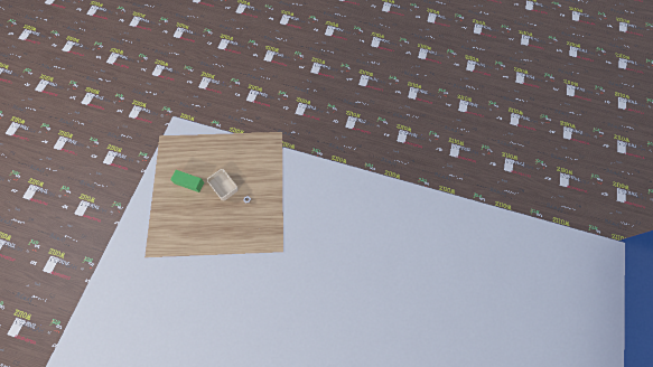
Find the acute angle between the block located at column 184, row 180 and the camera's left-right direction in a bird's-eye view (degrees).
19 degrees

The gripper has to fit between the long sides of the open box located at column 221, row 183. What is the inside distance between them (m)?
0.047 meters

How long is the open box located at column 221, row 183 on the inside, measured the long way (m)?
0.065 meters

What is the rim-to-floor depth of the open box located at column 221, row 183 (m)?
0.019 meters

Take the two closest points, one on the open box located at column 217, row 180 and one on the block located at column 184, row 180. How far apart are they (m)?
0.011 meters

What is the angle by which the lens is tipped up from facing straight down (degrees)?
20 degrees

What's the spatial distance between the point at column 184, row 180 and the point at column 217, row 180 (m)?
0.083 meters

